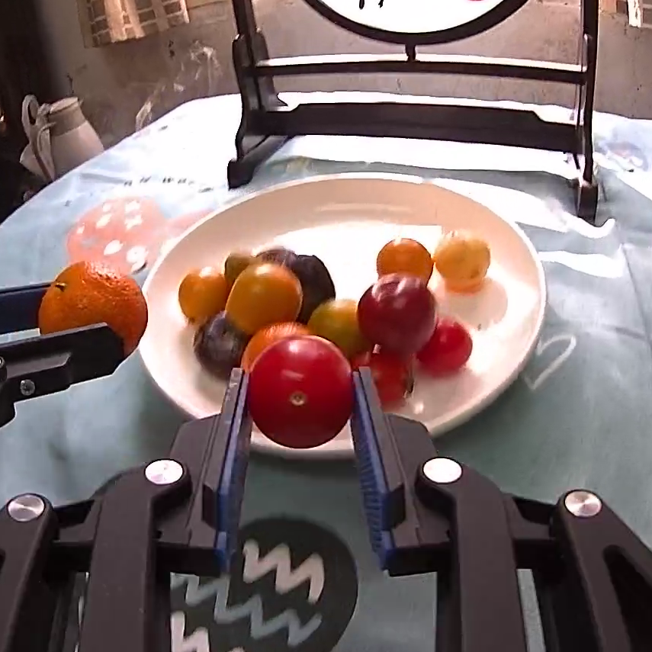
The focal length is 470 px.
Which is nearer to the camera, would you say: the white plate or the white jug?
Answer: the white plate
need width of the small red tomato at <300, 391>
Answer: 0.024 metres
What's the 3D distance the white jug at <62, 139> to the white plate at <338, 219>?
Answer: 0.844 metres
